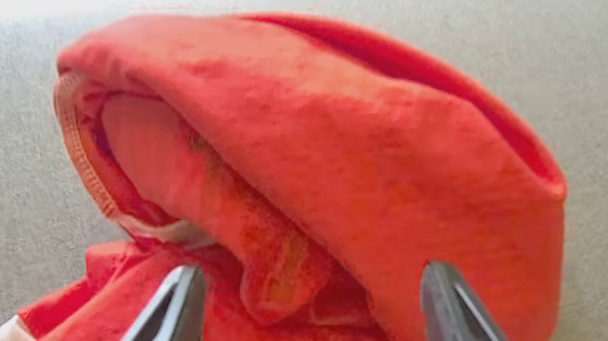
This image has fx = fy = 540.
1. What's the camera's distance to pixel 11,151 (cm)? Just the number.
30.7
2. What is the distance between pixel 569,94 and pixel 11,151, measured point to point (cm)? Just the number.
36.1
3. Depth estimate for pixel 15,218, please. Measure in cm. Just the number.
28.0
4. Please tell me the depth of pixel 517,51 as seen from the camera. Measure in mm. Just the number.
383
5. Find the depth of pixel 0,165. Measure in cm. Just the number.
30.1
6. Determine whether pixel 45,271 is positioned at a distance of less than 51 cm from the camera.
Yes
